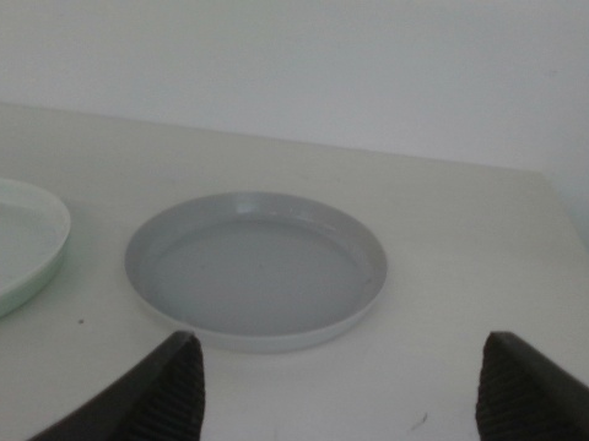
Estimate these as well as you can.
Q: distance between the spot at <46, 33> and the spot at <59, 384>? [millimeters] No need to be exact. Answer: 458
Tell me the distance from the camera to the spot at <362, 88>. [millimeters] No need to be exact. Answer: 606
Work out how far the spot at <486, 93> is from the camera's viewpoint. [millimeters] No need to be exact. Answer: 590
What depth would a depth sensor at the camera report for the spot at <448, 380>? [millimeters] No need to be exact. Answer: 333
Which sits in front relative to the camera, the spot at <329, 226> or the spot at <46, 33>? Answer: spot at <329, 226>
